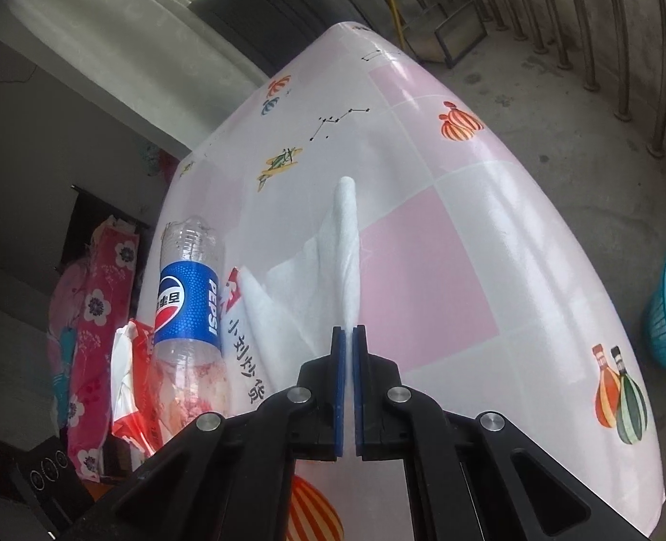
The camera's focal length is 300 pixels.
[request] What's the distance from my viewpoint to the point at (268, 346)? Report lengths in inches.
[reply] Estimated at 7.8 in.
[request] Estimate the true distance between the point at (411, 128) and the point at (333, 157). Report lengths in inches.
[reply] About 3.1 in apart.
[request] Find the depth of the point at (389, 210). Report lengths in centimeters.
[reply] It's about 19.0 cm away.
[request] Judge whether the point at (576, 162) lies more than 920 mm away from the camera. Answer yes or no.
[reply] no
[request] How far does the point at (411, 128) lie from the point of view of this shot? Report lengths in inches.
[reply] Maybe 8.1 in.
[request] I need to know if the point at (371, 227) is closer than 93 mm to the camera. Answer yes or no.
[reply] no
